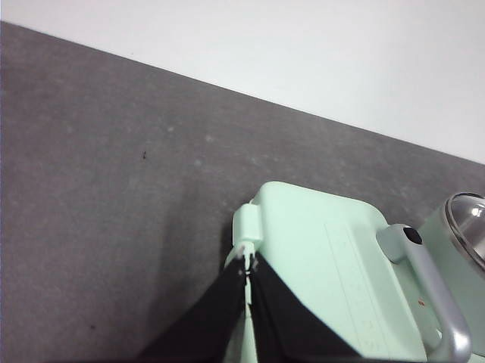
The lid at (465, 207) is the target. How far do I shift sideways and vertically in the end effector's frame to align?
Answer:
25.9 cm right, 10.2 cm down.
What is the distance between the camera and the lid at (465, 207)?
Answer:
41.3 cm.
